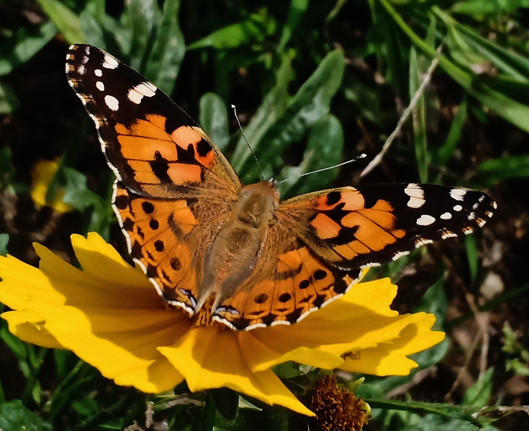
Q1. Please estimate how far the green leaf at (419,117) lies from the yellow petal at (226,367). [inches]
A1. Roughly 2.6 inches

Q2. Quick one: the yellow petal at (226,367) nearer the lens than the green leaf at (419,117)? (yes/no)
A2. Yes

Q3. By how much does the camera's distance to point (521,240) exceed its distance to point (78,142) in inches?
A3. Roughly 1.5 inches

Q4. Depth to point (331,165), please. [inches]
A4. Roughly 5.5 inches

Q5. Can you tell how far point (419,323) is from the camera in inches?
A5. Roughly 4.3 inches

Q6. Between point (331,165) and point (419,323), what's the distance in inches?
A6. Roughly 1.5 inches

